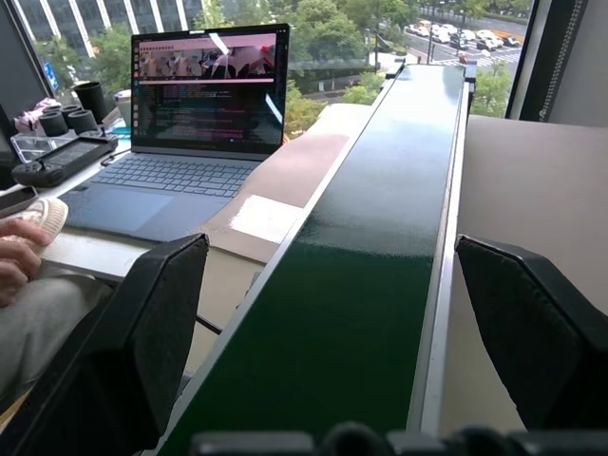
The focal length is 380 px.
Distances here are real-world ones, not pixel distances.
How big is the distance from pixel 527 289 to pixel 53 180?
0.71 m

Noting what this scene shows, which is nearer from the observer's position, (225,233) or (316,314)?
(316,314)

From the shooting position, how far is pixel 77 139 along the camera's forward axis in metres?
0.71

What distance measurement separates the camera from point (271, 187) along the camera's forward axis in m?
0.39

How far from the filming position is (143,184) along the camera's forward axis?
22.62 inches

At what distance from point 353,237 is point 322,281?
0.104 feet

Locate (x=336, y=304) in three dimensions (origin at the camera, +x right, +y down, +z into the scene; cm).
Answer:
(1.3, 2.9, 14.9)

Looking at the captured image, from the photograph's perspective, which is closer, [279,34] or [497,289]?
[497,289]

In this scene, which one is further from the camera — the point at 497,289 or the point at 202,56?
the point at 202,56

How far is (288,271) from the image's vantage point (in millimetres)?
166

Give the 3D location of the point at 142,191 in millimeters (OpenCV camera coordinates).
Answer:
(-238, -58, 557)

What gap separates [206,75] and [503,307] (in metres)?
0.65

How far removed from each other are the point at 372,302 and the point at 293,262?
0.04 meters

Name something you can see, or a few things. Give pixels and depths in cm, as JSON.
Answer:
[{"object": "open laptop", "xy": [190, 123], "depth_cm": 64.4}, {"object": "long dark-green conveyor", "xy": [370, 285], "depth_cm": 15.5}]

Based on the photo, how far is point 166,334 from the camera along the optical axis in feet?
0.24

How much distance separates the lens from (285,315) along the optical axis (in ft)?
0.48

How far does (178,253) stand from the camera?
0.279ft

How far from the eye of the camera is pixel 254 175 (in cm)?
41.9
